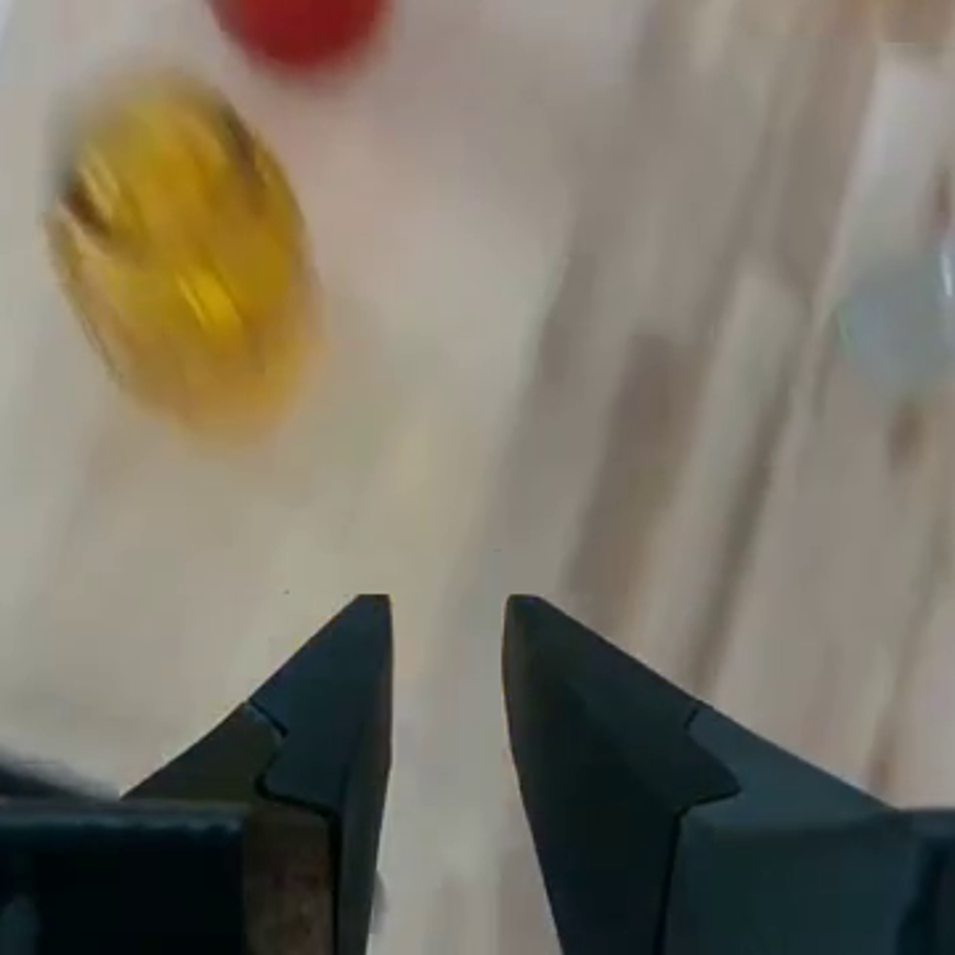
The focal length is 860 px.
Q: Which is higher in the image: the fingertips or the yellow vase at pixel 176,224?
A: The yellow vase at pixel 176,224
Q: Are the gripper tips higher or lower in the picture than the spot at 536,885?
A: Higher
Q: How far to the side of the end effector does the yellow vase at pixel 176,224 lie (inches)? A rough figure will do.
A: Left: 2 inches
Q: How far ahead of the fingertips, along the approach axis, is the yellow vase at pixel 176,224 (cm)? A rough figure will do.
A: 8 centimetres
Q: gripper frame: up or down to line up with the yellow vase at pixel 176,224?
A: Up
